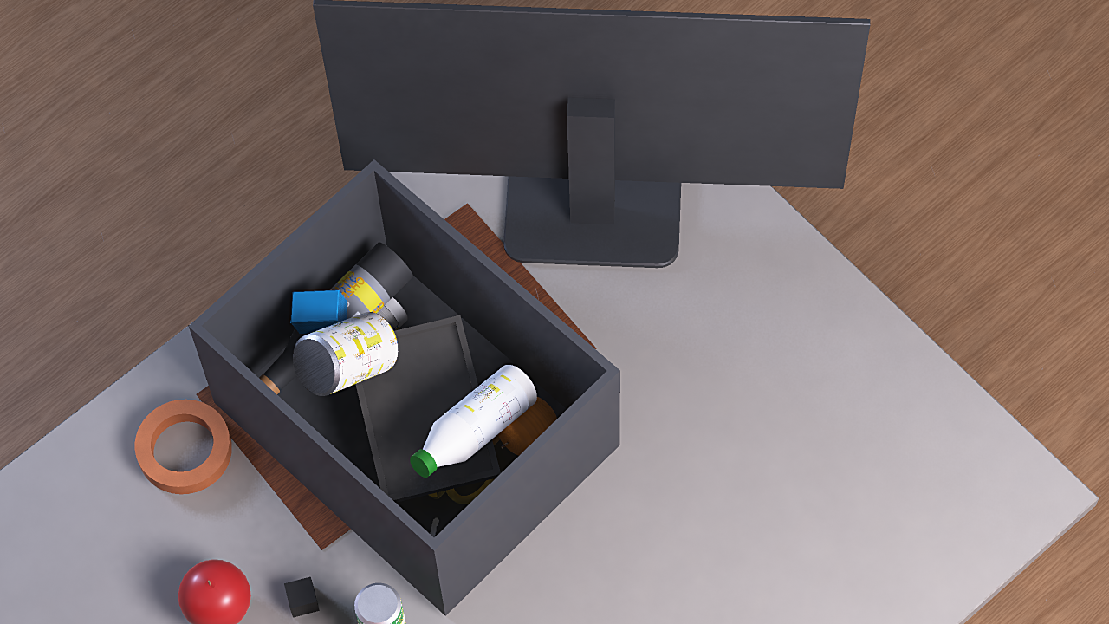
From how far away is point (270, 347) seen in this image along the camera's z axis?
3.264m

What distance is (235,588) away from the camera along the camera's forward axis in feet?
10.150

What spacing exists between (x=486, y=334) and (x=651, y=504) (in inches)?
11.66

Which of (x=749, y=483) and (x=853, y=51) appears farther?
(x=749, y=483)

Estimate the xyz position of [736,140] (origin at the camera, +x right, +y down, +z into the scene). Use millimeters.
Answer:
(219, -205, 3198)

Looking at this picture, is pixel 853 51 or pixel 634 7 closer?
pixel 853 51

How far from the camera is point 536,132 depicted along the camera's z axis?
10.514 ft

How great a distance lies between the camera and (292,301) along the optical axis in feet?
10.380

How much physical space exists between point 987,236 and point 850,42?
3.630 feet

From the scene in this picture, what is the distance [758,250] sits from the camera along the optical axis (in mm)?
3347

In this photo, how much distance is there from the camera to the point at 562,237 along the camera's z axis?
10.983 feet

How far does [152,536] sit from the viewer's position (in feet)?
10.491

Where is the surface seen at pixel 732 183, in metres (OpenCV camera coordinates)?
(0.220, -0.159, 3.294)

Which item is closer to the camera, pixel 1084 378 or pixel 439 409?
pixel 439 409

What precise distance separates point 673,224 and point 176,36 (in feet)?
3.864

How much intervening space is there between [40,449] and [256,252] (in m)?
0.846

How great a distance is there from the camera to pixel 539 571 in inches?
124.75
